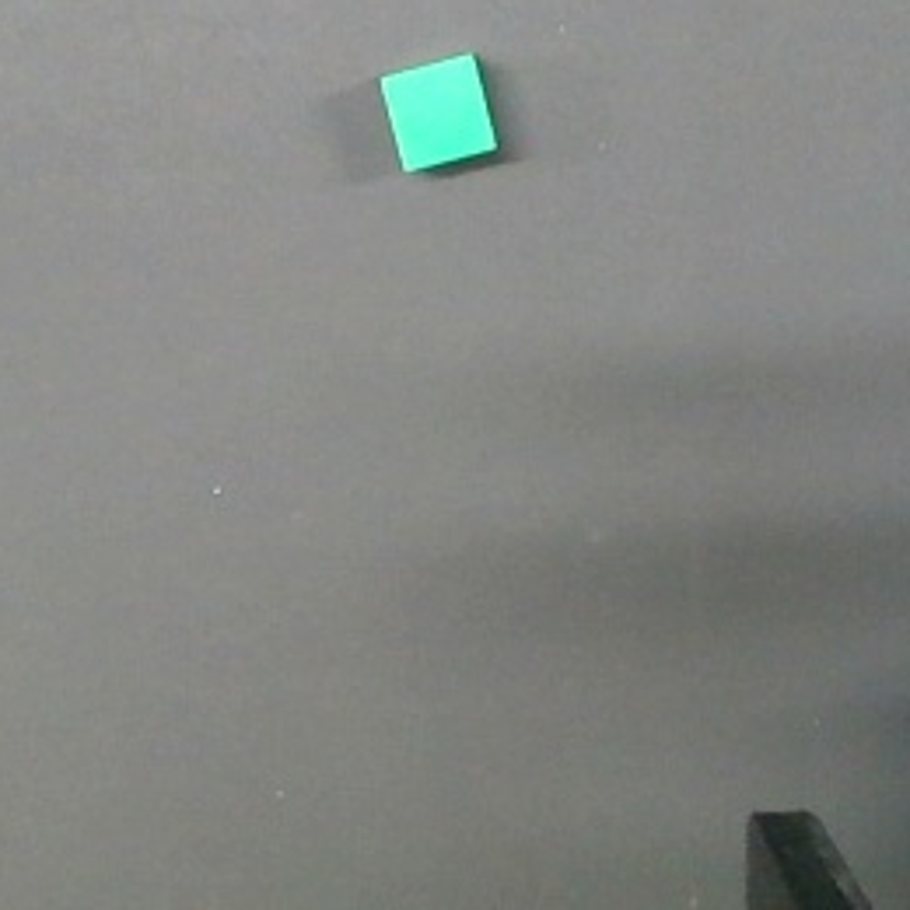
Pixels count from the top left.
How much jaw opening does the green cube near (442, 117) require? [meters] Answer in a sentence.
The real width of the green cube near (442, 117) is roughly 0.036 m.
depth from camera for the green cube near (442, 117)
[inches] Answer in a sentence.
In this image, the depth of the green cube near (442, 117) is roughly 19.9 in.
